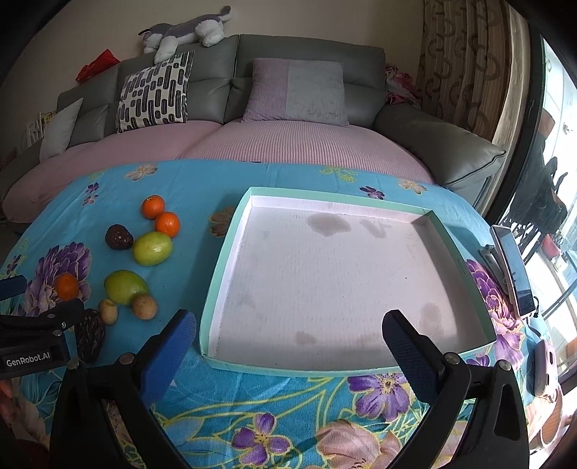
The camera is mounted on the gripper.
In this image, the spot at pixel <370, 157> is behind the spot at pixel <459, 231> by roughly 0.202 meters.
When the teal-rimmed tray at <216, 289> and the spot at pixel <307, 116> are compared by camera distance, the farther is the spot at pixel <307, 116>.
The camera's distance to the spot at pixel <305, 294> comes out to 0.213 meters.
Along the camera's viewing axis, the spot at pixel <237, 391> is 0.143 meters out.
Depth comparison of the spot at pixel <368, 206> and the spot at pixel <387, 194>: the farther is the spot at pixel <387, 194>.
